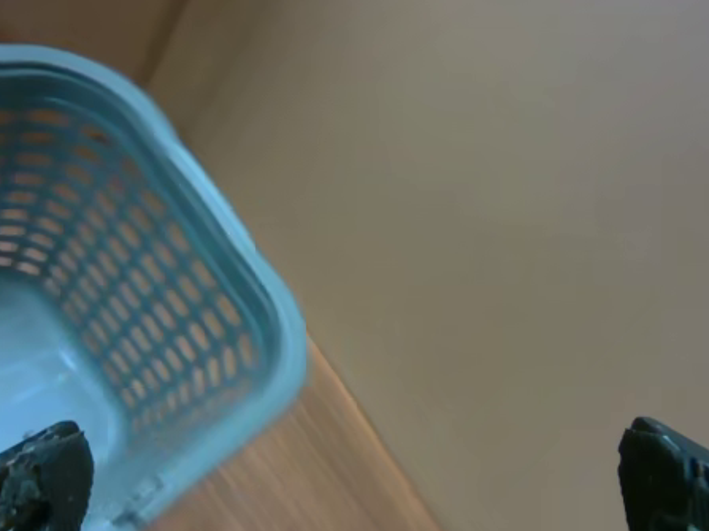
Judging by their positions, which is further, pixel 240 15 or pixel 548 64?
pixel 240 15

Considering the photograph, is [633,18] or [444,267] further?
[444,267]

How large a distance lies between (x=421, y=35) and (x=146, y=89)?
0.38 metres

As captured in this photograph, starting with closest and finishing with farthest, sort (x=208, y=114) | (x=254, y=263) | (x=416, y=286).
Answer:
(x=254, y=263)
(x=416, y=286)
(x=208, y=114)

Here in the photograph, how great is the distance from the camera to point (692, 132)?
0.43m

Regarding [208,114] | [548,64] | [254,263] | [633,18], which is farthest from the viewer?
[208,114]

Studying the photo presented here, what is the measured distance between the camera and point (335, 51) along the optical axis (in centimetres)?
61.3

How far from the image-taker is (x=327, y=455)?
2.224 ft

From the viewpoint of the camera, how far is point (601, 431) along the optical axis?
0.55 m

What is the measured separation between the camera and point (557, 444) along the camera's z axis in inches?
22.97

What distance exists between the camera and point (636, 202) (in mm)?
472

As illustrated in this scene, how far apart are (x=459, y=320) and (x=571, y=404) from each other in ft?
0.50

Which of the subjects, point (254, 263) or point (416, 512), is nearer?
point (254, 263)

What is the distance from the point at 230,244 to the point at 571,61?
13.83 inches

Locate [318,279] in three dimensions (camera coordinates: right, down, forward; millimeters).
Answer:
(-51, 20, 728)

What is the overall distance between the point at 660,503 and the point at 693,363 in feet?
1.60

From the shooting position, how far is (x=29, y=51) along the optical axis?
34.2 cm

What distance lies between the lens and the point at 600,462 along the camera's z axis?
0.56m

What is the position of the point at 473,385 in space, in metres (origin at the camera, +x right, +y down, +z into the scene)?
(0.146, 0.148, 0.628)

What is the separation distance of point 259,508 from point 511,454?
306 mm

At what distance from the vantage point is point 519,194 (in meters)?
0.53

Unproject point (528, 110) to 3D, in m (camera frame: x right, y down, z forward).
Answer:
(0.172, -0.153, 0.504)

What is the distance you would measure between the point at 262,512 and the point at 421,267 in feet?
1.11
